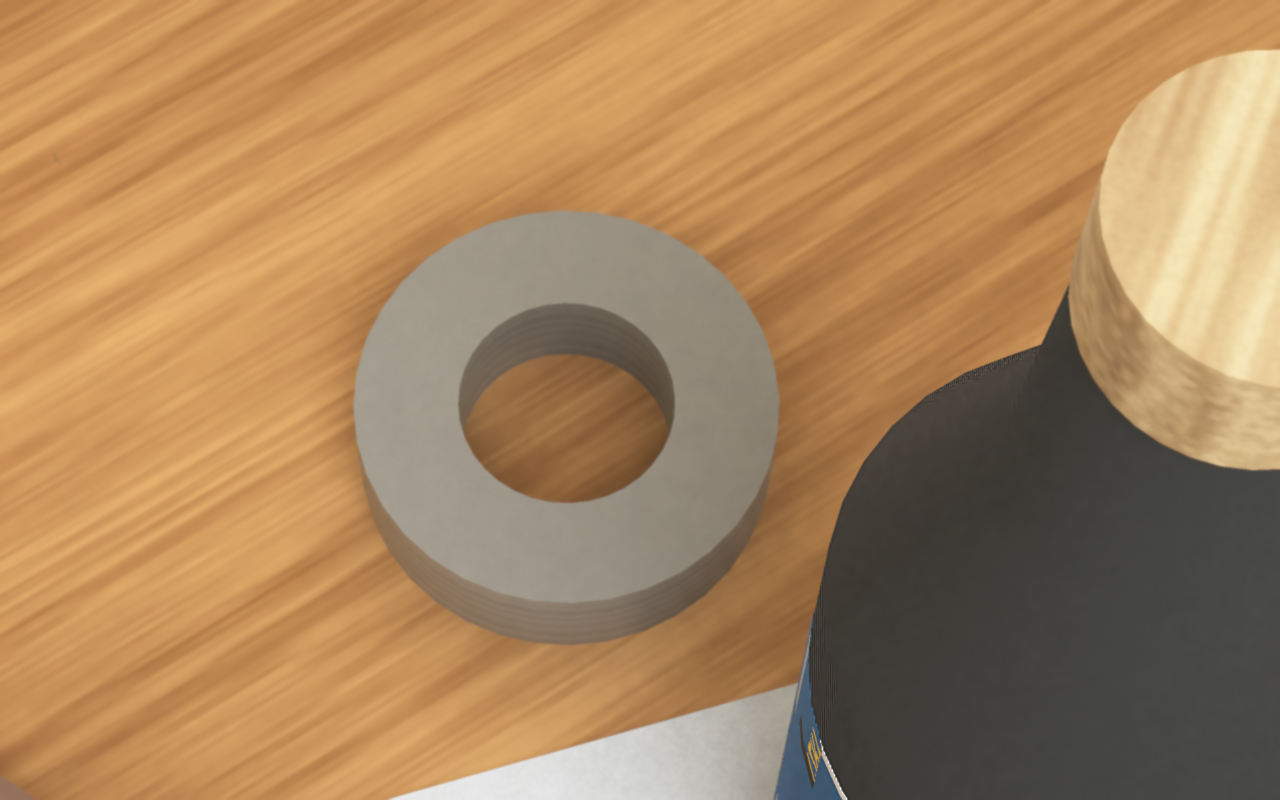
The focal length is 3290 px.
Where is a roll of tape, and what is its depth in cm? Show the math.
Pixel: (521, 318)
Endpoints: (547, 212), (590, 642)
Apparent size = sqrt((590 - 547)^2 + (642 - 212)^2) = 432 px
True size ≈ 6.5 cm
Depth = focal length * true size / apparent size = 3290 * 6.5 / 432 = 49.5 cm
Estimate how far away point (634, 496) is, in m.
0.479
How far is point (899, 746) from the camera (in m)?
0.337
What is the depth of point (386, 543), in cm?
49.4
